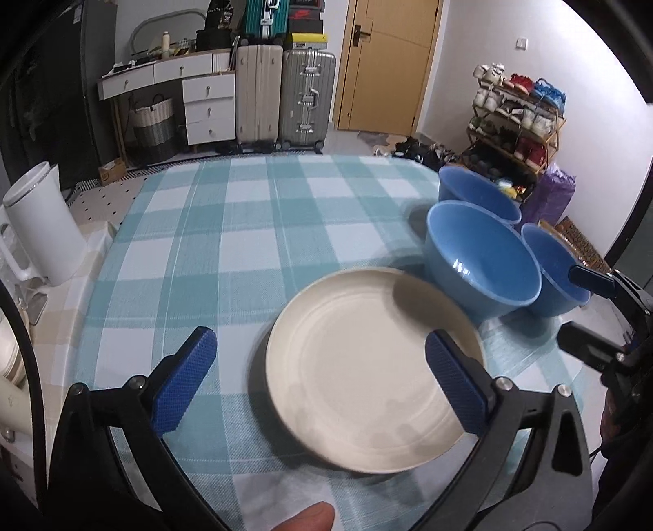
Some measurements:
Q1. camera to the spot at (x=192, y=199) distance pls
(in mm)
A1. About 444 mm from the camera.

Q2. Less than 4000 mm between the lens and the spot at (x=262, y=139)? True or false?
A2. true

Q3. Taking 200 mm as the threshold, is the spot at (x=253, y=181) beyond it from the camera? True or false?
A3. true

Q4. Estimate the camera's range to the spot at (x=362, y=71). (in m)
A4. Close to 2.119 m.

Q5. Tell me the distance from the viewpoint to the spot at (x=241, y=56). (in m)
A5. I'd estimate 1.311 m.

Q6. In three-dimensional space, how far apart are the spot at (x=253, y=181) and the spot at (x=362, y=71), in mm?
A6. It's about 2488 mm.

